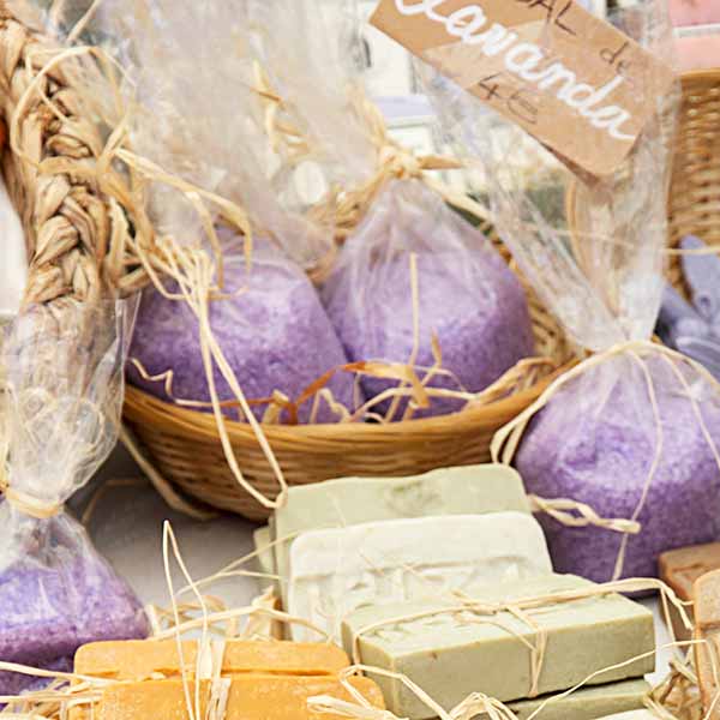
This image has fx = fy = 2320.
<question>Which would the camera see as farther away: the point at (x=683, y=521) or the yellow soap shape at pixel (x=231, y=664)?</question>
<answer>The point at (x=683, y=521)</answer>
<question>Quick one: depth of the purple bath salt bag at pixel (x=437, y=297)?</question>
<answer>81.9 cm</answer>
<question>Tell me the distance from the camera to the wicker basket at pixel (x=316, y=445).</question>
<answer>77.6 cm</answer>
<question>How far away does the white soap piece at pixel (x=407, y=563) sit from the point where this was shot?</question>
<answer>72.2 cm</answer>
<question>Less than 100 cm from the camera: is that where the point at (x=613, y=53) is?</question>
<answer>Yep</answer>
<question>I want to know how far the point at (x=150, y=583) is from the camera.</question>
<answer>80.5 cm</answer>
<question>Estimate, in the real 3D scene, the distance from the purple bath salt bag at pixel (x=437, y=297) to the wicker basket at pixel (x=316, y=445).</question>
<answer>7.7 cm</answer>
